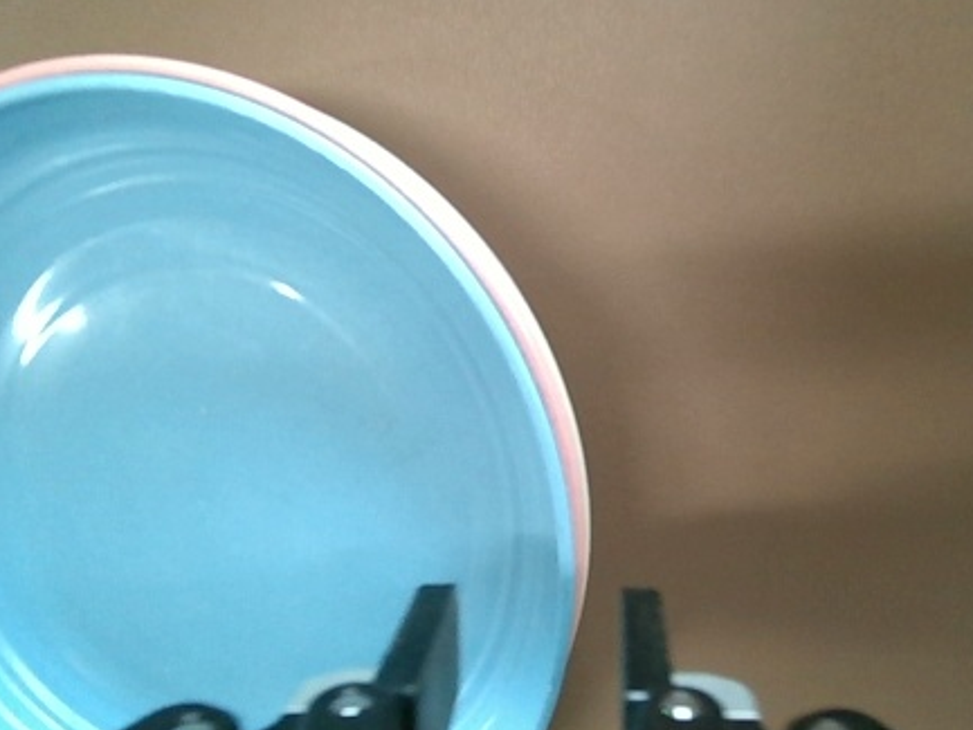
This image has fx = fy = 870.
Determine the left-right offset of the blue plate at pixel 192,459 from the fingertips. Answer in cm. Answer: Left 9.3 centimeters.
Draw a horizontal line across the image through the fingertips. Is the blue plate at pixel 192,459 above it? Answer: Yes.
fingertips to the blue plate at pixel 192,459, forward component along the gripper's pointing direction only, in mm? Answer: 63 millimeters.
